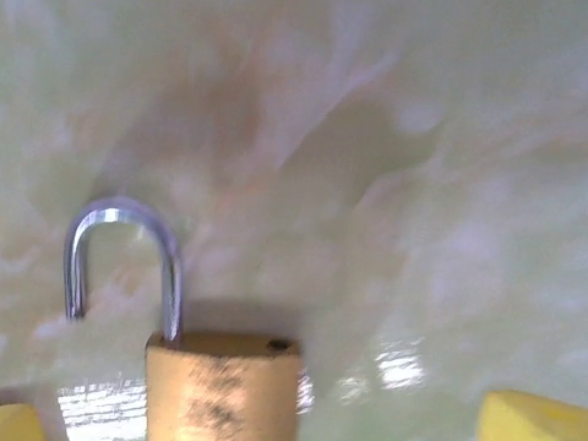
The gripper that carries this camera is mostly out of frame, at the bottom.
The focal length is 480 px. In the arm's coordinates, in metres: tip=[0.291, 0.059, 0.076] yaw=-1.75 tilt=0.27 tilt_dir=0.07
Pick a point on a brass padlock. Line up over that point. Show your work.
Brass padlock: at (222, 399)
Where the gripper would land: (269, 315)
Error right in the image ~ -0.014 m
Error up in the image ~ -0.020 m
Image right, in the arm's axes = (cos(yaw), sin(yaw)) = (cos(-1.75), sin(-1.75)) = (-0.178, -0.984)
Image up, in the arm's axes = (-sin(yaw), cos(yaw)) = (0.984, -0.178)
Move = error right * image right + error up * image up = -0.014 * (-0.178, -0.984) + (-0.020) * (0.984, -0.178) = (-0.017, 0.017) m
Target = tip + move = (0.291, 0.059) + (-0.017, 0.017) = (0.274, 0.076) m
Distance to move = sqrt((-0.017)**2 + 0.017**2) = 0.024 m
Lined up before the move (within 0.02 m)? 0.024 >= 0.02, so no
